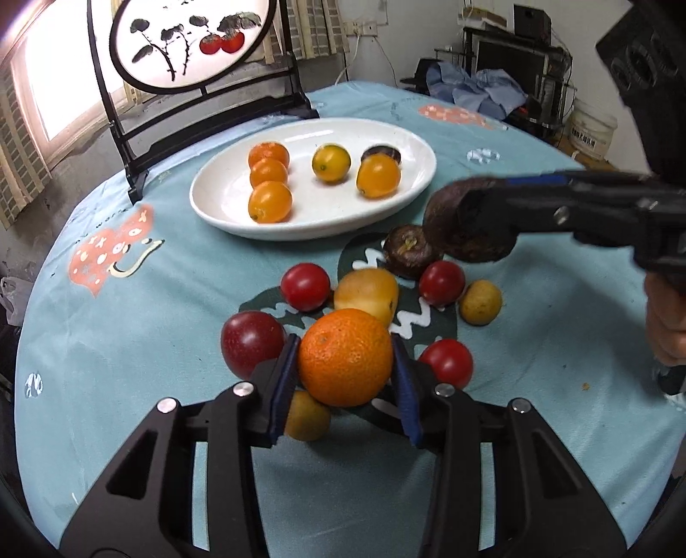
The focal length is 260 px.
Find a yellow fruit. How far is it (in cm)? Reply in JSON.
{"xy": [368, 292], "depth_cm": 13.8}
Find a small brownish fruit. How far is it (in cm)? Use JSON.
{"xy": [480, 301], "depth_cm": 13.7}
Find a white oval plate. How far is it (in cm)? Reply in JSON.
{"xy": [412, 142], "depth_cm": 27.1}
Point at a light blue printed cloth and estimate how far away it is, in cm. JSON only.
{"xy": [129, 344], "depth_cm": 15.1}
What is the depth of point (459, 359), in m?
0.11
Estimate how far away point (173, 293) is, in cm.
18.0
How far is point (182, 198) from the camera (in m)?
0.28
